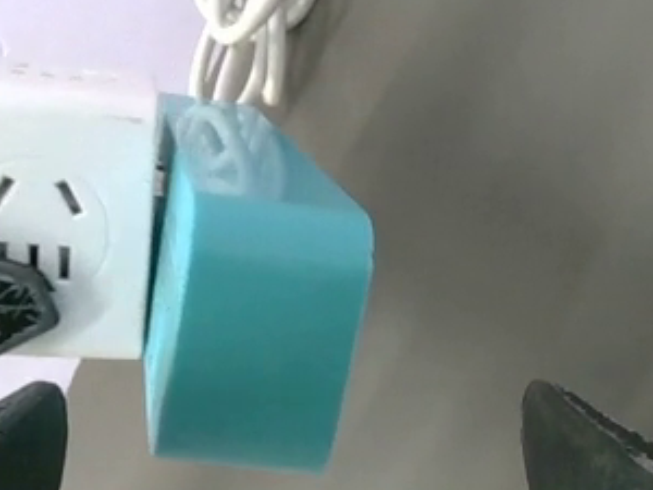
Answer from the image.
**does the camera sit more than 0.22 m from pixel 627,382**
no

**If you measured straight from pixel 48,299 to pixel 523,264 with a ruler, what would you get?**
0.109 m

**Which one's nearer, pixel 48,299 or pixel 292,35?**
pixel 48,299

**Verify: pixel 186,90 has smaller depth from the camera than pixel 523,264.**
no

